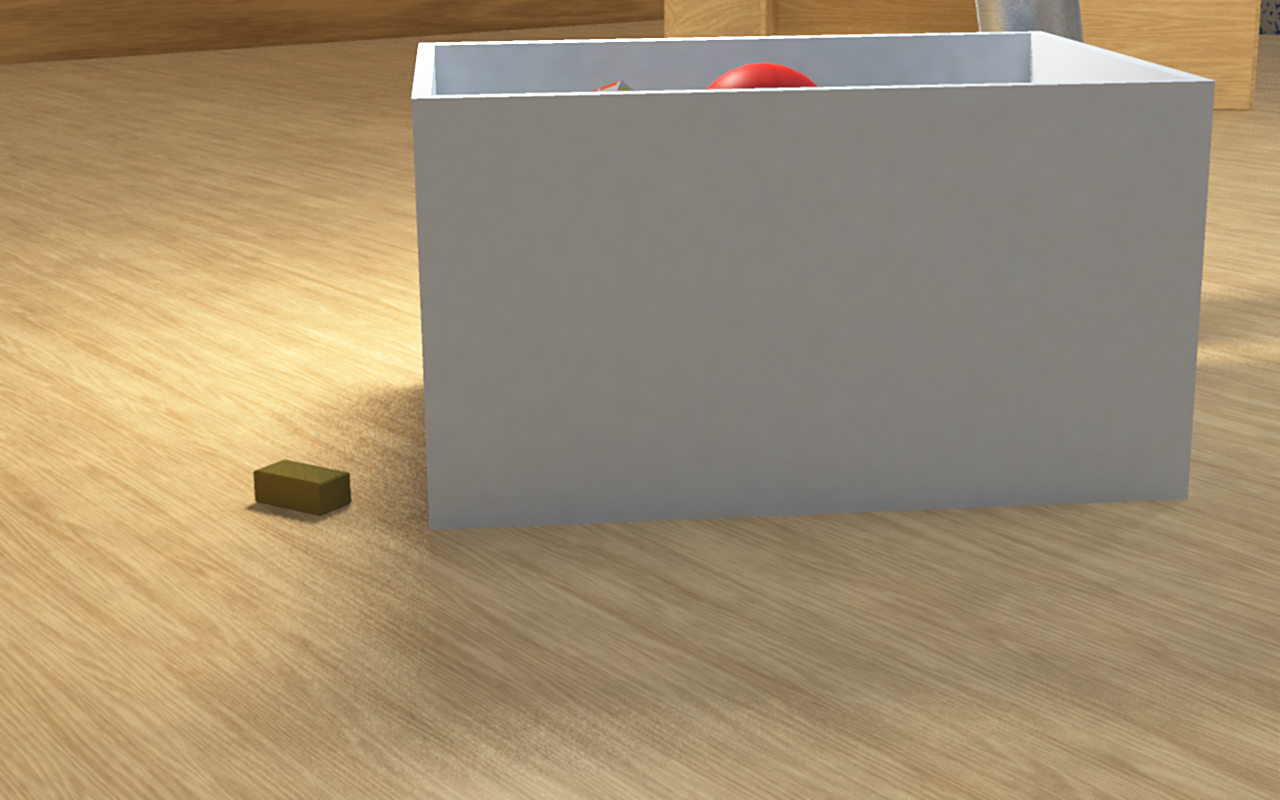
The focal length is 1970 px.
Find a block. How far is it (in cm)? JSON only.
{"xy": [302, 487], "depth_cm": 103.5}
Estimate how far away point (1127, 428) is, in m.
1.032
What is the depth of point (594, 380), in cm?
99.8
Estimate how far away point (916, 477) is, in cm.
102.8
